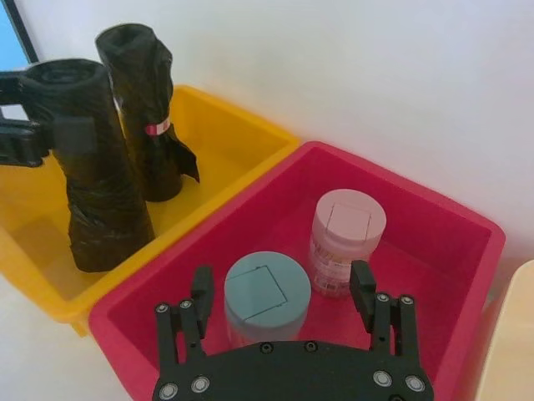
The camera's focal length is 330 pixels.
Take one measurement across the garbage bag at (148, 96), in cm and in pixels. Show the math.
Real span ≈ 15.8 cm
Endpoints: (125, 24), (178, 192)
Apparent span = √((178 - 125)² + (192 - 24)²) = 176 px
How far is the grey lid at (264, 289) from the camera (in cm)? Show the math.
Real span ≈ 4.8 cm
Endpoints: (224, 289), (310, 289)
Apparent span = 310 - 224 = 86 px
Depth = focal length × real span / apparent span = 330 × 4.8 / 86 = 18.4 cm
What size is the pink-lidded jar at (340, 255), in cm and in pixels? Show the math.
Real span ≈ 8.8 cm
Endpoints: (330, 296), (357, 191)
Apparent span = √((357 - 330)² + (296 - 191)²) = 108 px
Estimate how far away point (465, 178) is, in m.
0.26
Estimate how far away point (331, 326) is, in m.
0.26
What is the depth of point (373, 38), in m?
0.25
